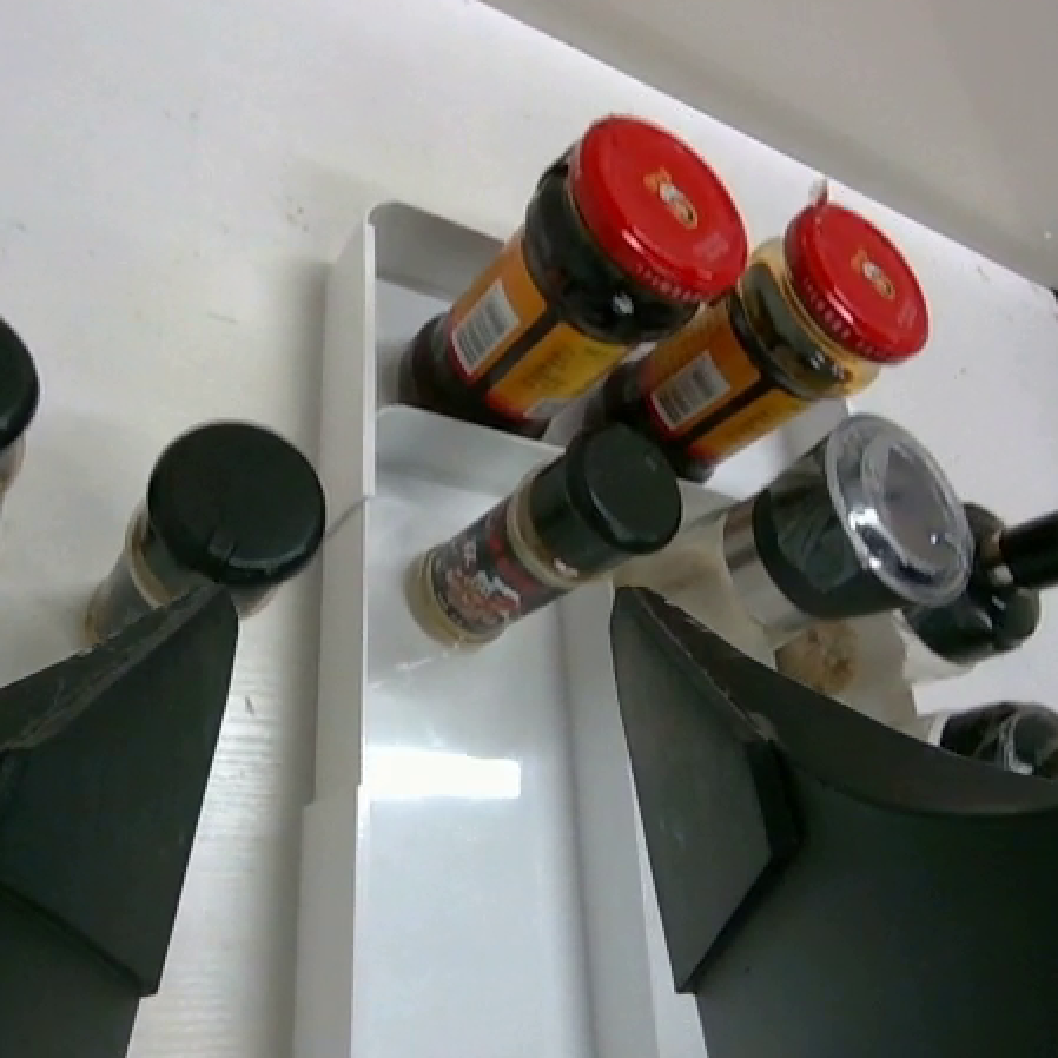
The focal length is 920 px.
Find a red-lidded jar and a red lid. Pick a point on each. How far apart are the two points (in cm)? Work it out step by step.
Red-lidded jar: pixel (625, 243), depth ~ 26.5 cm
Red lid: pixel (658, 210), depth ~ 27.6 cm
Difference across the image ~ 1.8 cm
Depth difference = 27.6 - 26.5 = 1.1 cm
Total distance = sqrt(difference across the image**2 + depth difference**2) = sqrt(1.8**2 + 1.1**2) = 2.1 cm
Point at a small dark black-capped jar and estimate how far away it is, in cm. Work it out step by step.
Pixel: (599, 505)
Edge pixels: (516, 490), (569, 590)
Size in the image = sqrt((569 - 516)**2 + (590 - 490)**2) = 113 px
Real size ~ 3.4 cm
Depth = focal length * real size / size in the image = 920 * 3.4 / 113 = 27.7 cm
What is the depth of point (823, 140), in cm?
65.6
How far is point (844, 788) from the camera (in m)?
0.066
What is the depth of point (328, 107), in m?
0.427
